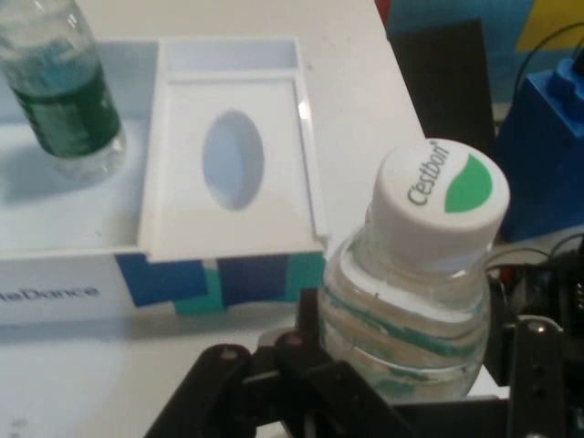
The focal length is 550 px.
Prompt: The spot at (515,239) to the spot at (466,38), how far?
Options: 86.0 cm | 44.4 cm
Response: 44.4 cm

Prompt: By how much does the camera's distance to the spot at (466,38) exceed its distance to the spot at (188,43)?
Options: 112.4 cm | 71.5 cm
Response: 71.5 cm

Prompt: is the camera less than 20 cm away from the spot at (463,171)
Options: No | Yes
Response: Yes

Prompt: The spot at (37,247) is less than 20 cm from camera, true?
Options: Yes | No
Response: No

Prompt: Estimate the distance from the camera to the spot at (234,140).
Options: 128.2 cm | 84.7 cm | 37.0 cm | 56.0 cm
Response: 37.0 cm

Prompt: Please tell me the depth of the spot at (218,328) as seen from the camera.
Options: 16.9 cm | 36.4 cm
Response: 36.4 cm

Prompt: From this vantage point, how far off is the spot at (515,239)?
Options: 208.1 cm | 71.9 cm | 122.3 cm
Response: 122.3 cm

